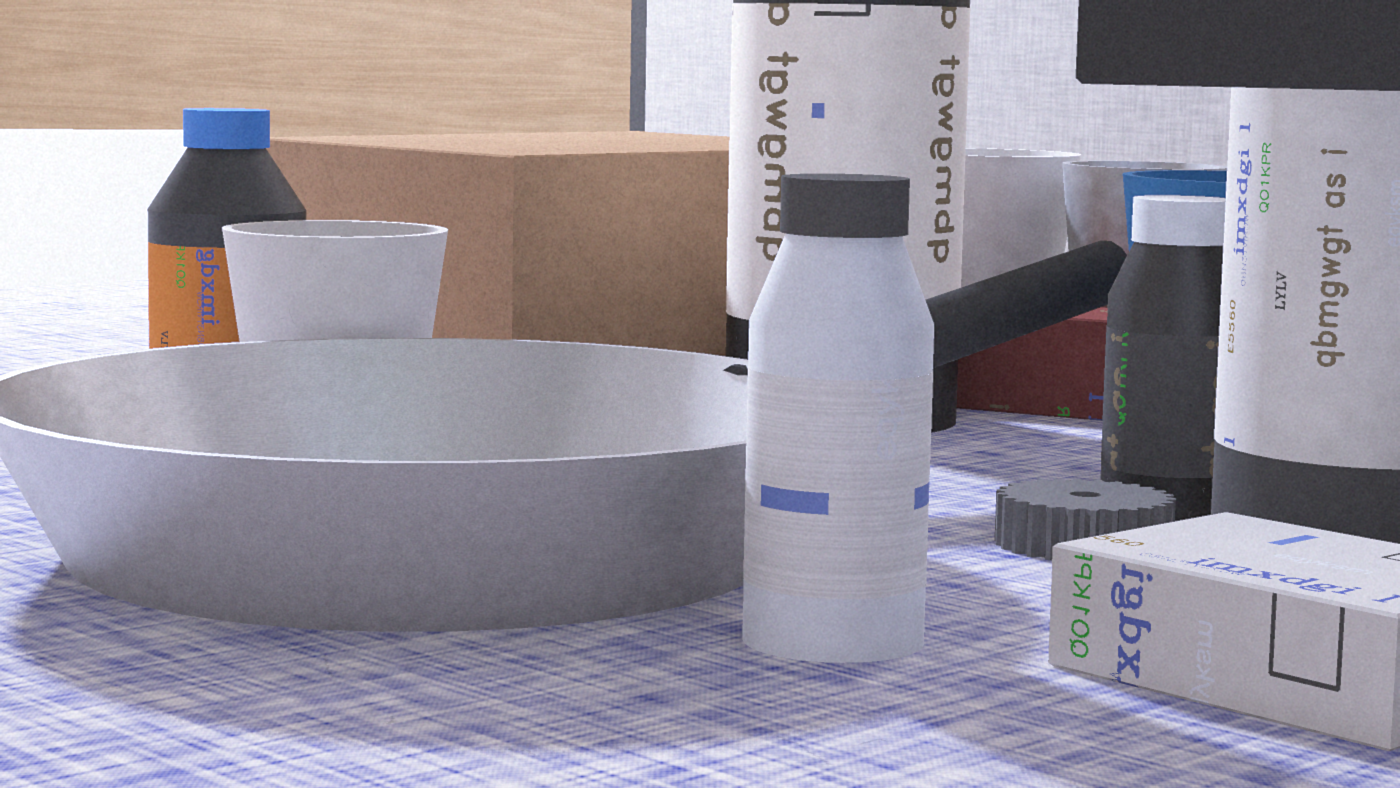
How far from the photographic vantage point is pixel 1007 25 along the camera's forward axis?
4.855 feet

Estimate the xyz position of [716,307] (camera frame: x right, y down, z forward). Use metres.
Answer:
(0.007, -0.036, 1.037)

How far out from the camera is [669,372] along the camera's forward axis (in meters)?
0.779

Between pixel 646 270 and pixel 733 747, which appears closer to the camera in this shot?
pixel 733 747

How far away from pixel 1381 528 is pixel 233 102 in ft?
11.990

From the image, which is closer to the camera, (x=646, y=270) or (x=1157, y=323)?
(x=1157, y=323)

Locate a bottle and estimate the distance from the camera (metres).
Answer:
[1165,352], 0.742 metres

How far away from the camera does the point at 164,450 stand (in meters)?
0.580

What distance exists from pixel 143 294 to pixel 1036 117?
0.523m

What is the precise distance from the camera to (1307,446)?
2.046 feet

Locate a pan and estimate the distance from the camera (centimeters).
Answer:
(427, 513), 57.9 centimeters

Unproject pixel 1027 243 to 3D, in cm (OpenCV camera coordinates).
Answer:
(13.9, -6.4, 106.0)

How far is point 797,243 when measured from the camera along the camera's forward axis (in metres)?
0.577

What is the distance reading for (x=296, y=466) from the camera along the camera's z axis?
22.48 inches

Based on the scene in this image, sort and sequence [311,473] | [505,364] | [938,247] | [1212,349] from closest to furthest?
[311,473], [1212,349], [505,364], [938,247]

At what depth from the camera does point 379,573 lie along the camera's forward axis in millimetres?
588

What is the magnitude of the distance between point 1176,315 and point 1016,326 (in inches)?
3.65

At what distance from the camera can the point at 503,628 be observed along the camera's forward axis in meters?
0.604

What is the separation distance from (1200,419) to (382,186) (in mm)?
393
